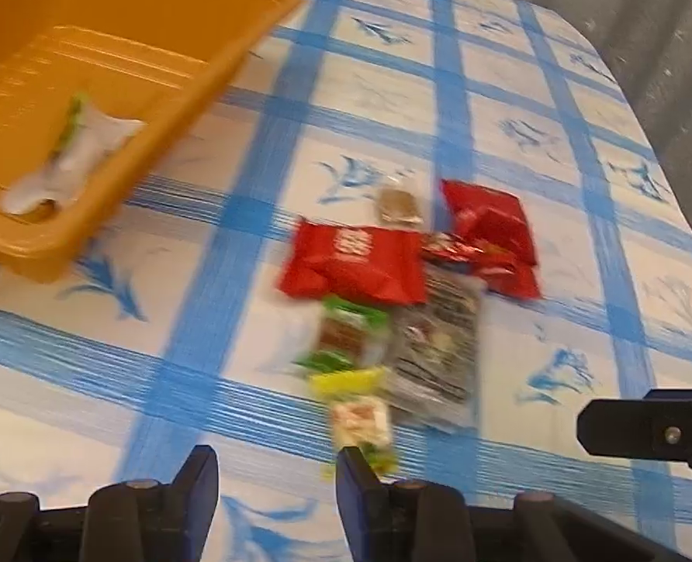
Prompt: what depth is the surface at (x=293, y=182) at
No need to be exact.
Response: approximately 33 centimetres

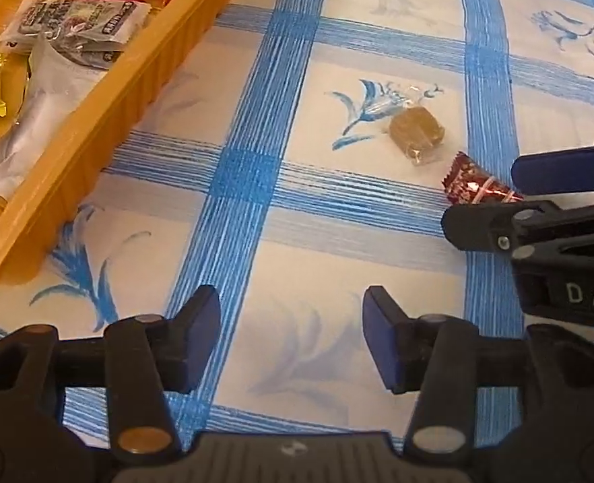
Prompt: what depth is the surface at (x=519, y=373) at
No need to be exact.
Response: approximately 9 centimetres

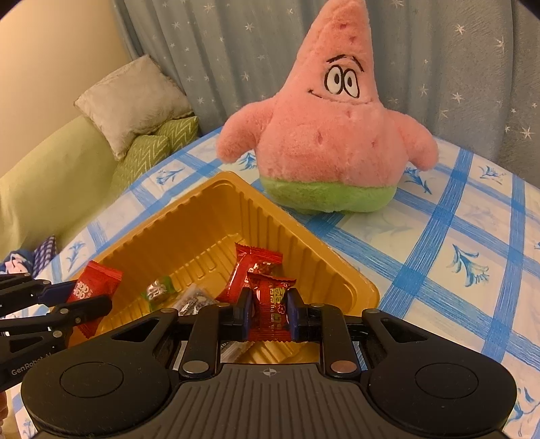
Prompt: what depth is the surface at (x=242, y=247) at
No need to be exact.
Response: approximately 24 centimetres

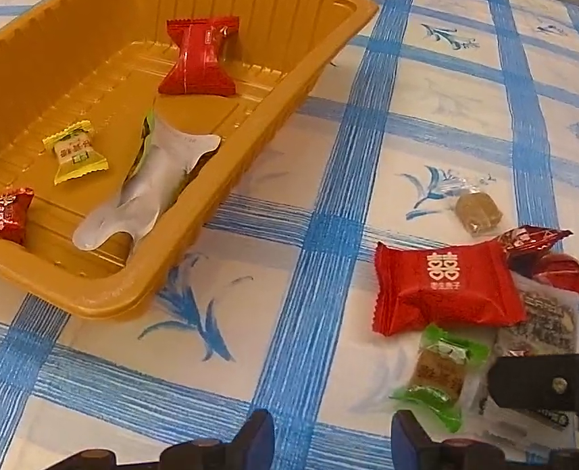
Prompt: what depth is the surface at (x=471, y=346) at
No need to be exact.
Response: approximately 20 centimetres

